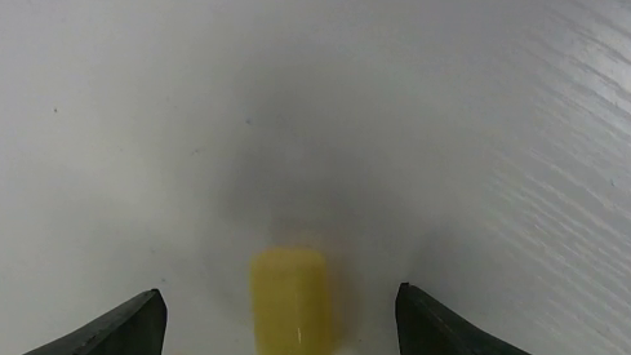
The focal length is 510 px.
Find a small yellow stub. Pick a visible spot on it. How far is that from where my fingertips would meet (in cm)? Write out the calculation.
Where the fingertips would meet: at (280, 299), depth ≈ 14.9 cm
Small yellow stub: at (292, 333), depth ≈ 15.6 cm
Forward = object depth − fingertip depth = 15.6 − 14.9 = 0.7 cm
Right of the fingertips ≈ 0.3 cm
Down from the fingertips ≈ 1.1 cm
Straight-line distance = √(forward² + right² + down²) = √(0.7² + 0.3² + 1.1²) = 1.3 cm
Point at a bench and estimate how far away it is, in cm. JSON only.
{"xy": [78, 75], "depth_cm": 17.9}
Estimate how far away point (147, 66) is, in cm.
16.8
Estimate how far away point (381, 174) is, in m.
0.148
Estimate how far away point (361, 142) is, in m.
0.149
